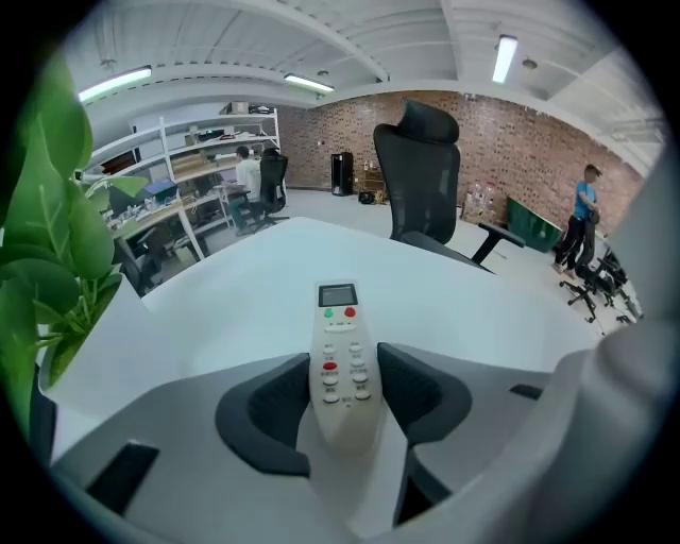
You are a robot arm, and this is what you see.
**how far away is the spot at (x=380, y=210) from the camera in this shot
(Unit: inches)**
About 118 inches.

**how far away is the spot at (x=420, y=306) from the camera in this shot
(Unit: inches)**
About 6 inches.

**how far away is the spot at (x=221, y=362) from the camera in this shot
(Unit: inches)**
About 4 inches.

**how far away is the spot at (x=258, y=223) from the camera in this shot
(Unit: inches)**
About 85 inches.

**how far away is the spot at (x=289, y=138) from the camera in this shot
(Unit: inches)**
About 160 inches.

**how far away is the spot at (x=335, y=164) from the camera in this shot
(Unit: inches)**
About 143 inches.

